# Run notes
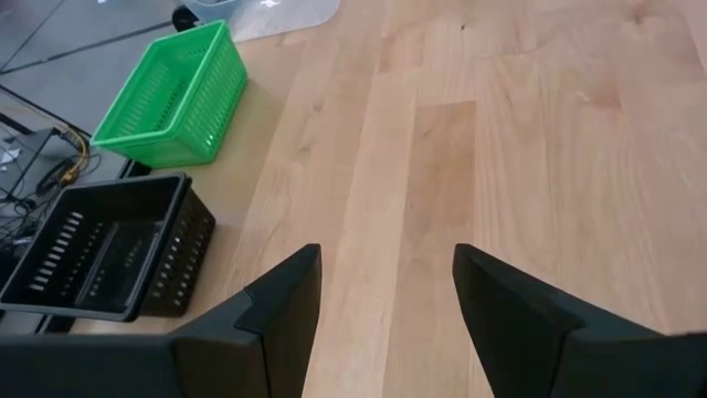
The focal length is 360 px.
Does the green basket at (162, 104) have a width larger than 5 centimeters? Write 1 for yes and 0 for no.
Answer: 1
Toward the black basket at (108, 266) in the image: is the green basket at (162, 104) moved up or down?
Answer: down
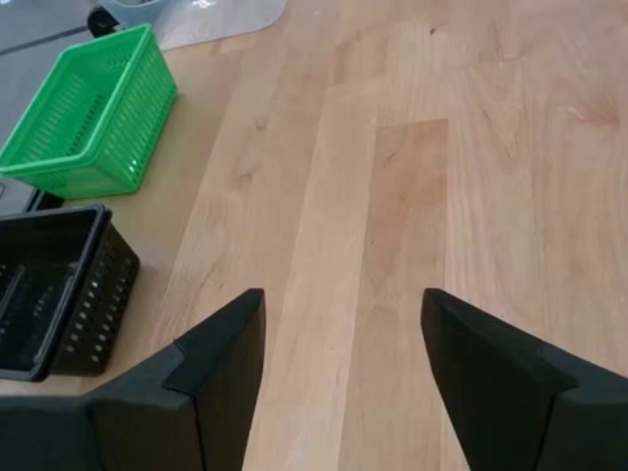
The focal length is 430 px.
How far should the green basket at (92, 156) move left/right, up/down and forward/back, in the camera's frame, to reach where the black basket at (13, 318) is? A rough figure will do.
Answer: left 7 centimeters, then down 12 centimeters, then forward 2 centimeters
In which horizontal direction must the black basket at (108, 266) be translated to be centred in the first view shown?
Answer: right
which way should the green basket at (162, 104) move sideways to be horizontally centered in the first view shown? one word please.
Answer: right
